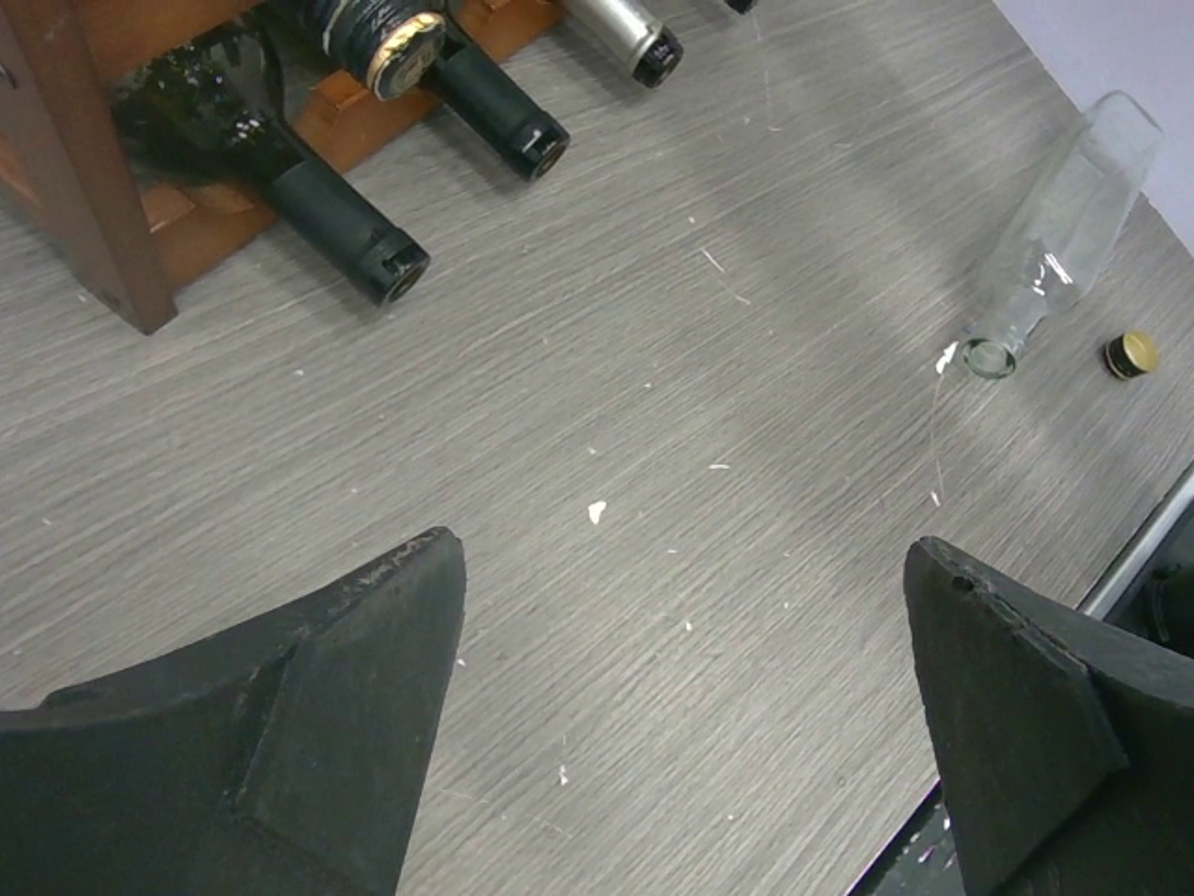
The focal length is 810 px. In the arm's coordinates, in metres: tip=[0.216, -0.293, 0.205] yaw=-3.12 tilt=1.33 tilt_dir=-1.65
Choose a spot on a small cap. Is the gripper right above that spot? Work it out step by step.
Small cap: pixel (659, 60)
Spot straight below the gripper: (497, 693)
Gap right in the image ~ 0.040 m
Gap up in the image ~ 0.305 m
Image right, in the arm's axes = (cos(yaw), sin(yaw)) = (cos(-3.12), sin(-3.12)) = (-1.000, -0.022)
Image up, in the arm's axes = (-sin(yaw), cos(yaw)) = (0.022, -1.000)
Move = gap right * image right + gap up * image up = 0.040 * (-1.000, -0.022) + 0.305 * (0.022, -1.000) = (-0.033, -0.306) m
Goal = tip + move = (0.216, -0.293) + (-0.033, -0.306) = (0.183, -0.599) m
Distance to move = sqrt((-0.033)**2 + (-0.306)**2) = 0.308 m
Lined up (within 0.02 m)? 0.308 >= 0.02, so no
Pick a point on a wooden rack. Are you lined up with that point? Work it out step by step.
Wooden rack: pixel (45, 47)
Spot straight below the gripper: (497, 693)
Gap right in the image ~ -0.144 m
Gap up in the image ~ 0.117 m
Image right, in the arm's axes = (cos(yaw), sin(yaw)) = (cos(-3.12), sin(-3.12)) = (-1.000, -0.022)
Image up, in the arm's axes = (-sin(yaw), cos(yaw)) = (0.022, -1.000)
Move = gap right * image right + gap up * image up = -0.144 * (-1.000, -0.022) + 0.117 * (0.022, -1.000) = (0.147, -0.114) m
Goal = tip + move = (0.216, -0.293) + (0.147, -0.114) = (0.363, -0.407) m
Distance to move = sqrt(0.147**2 + (-0.114)**2) = 0.186 m
Lined up (within 0.02 m)? 0.186 >= 0.02, so no
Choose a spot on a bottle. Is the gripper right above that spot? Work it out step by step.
Bottle: pixel (1043, 262)
Spot straight below the gripper: (497, 693)
Gap right in the image ~ 0.267 m
Gap up in the image ~ 0.241 m
Image right, in the arm's axes = (cos(yaw), sin(yaw)) = (cos(-3.12), sin(-3.12)) = (-1.000, -0.022)
Image up, in the arm's axes = (-sin(yaw), cos(yaw)) = (0.022, -1.000)
Move = gap right * image right + gap up * image up = 0.267 * (-1.000, -0.022) + 0.241 * (0.022, -1.000) = (-0.262, -0.247) m
Goal = tip + move = (0.216, -0.293) + (-0.262, -0.247) = (-0.046, -0.540) m
Distance to move = sqrt((-0.262)**2 + (-0.247)**2) = 0.360 m
Lined up (within 0.02 m)? 0.360 >= 0.02, so no
